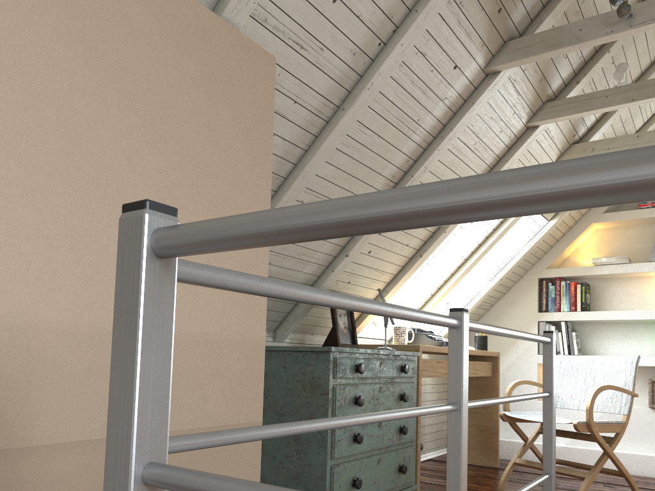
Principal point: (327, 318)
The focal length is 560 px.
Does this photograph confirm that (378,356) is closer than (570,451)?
Yes

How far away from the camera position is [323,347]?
220 centimetres

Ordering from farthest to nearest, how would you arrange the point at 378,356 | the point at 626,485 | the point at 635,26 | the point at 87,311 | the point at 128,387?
the point at 626,485 → the point at 378,356 → the point at 635,26 → the point at 87,311 → the point at 128,387

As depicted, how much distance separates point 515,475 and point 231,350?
112 inches

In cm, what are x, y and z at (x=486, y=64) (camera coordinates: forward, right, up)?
(221, 63, 100)

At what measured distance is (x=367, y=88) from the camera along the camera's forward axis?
1.88m

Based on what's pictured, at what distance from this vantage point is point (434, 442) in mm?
4340

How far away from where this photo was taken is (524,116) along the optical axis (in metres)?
2.65

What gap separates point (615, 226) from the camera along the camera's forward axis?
13.7 feet

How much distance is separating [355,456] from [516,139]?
1726 mm

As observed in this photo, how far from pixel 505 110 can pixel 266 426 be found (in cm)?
232

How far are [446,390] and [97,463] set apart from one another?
377 cm

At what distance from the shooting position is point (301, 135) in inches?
75.7

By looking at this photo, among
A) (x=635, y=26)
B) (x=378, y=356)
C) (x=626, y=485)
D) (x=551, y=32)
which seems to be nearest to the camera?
(x=635, y=26)

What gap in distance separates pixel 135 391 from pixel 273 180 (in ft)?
5.56

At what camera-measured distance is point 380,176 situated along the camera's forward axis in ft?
7.73

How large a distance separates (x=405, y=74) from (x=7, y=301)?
1567 mm

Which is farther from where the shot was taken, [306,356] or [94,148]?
[306,356]

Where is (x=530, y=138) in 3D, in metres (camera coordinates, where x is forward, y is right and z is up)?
(2.76, 1.00, 0.88)

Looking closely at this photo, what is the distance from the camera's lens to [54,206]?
1023mm

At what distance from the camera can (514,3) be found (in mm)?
2047

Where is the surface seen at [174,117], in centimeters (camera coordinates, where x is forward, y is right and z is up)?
(126, -34, 45)
